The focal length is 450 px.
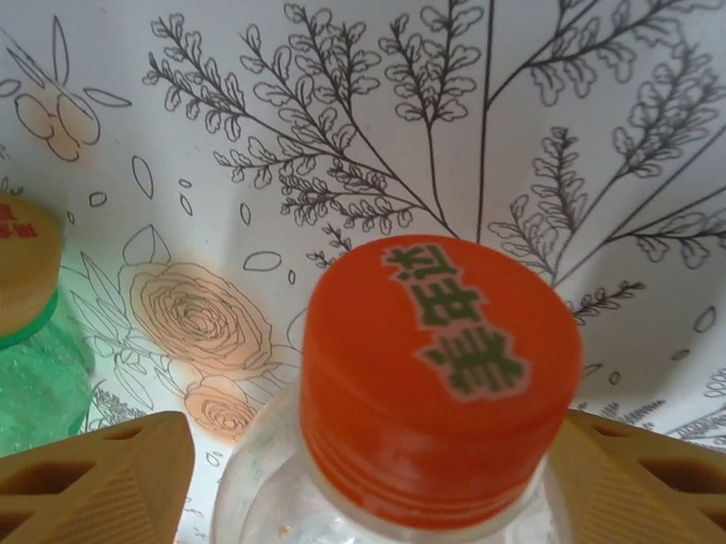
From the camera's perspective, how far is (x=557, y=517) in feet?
0.286

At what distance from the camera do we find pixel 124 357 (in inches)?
5.05

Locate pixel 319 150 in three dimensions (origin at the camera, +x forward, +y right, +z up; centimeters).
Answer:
(7.3, -0.7, 2.0)

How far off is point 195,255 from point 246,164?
0.091 ft

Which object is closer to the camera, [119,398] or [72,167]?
[72,167]

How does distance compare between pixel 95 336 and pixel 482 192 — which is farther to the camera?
pixel 95 336

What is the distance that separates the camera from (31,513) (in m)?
0.058

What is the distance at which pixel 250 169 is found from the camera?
0.258 ft

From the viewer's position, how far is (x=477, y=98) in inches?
2.47

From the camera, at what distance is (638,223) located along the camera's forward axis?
69 millimetres

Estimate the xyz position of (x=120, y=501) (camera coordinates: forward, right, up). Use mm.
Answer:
(68, -38, -36)

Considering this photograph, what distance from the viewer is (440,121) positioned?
66 millimetres

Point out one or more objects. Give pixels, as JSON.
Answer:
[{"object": "orange-capped bottle", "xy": [442, 363]}]

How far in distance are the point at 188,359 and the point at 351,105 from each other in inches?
3.37

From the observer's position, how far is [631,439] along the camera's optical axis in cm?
7.7

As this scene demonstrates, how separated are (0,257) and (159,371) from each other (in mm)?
55

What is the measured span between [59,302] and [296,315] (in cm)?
6.8

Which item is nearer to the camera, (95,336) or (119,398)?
(95,336)
